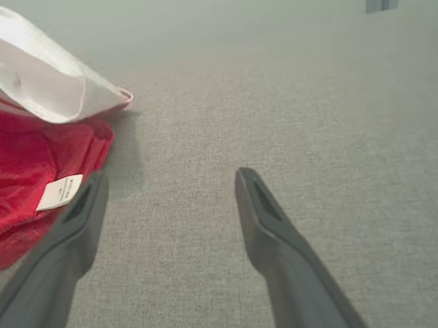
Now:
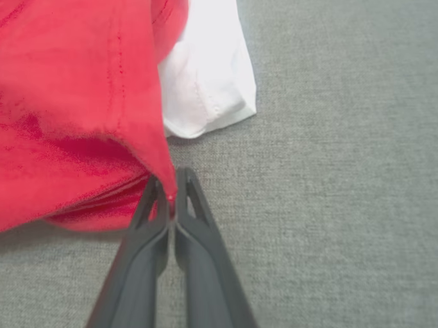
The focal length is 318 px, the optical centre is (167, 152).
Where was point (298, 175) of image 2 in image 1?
[407, 273]
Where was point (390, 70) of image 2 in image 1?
out of view
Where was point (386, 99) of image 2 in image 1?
out of view
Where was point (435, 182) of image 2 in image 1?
out of view
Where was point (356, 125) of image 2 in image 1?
out of view
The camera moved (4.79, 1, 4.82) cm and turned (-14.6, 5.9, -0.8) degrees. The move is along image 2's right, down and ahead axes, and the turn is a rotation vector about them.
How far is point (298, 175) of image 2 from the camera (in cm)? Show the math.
Match in image 1: (407, 273)
Lens distortion: too large to triangulate
Estimated depth ≈ 12.2 cm
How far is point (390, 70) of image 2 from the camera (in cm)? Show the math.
Match in image 1: out of view, so can't triangulate
Estimated depth ≈ 13.8 cm
